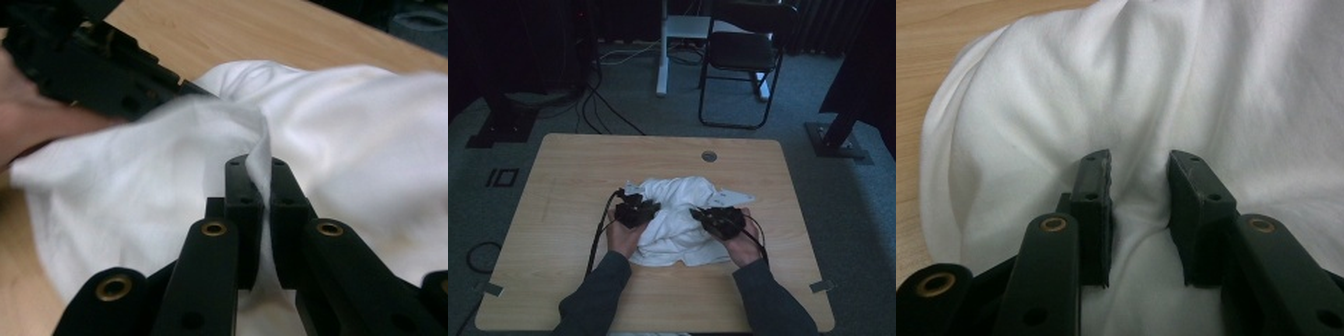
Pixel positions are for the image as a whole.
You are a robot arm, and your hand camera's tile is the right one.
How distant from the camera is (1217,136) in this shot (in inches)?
4.21

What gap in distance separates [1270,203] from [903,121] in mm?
164

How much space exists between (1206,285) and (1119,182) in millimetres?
40

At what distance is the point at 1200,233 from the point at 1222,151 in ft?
0.134

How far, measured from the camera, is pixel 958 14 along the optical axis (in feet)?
0.633

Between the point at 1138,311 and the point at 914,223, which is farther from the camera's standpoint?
the point at 914,223

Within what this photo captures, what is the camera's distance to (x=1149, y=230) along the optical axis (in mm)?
94

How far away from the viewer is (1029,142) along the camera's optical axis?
0.096 meters

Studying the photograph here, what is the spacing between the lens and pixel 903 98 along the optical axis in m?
0.148

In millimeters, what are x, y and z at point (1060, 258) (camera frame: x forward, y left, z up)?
(61, 12, -18)

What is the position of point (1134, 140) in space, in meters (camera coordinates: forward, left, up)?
(0.101, -0.005, 0.009)

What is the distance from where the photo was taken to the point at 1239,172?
10.8cm

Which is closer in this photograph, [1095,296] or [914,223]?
[1095,296]

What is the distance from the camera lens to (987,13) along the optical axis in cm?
20.1

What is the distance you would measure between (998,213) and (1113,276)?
39 millimetres

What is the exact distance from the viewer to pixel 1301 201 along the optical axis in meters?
0.107

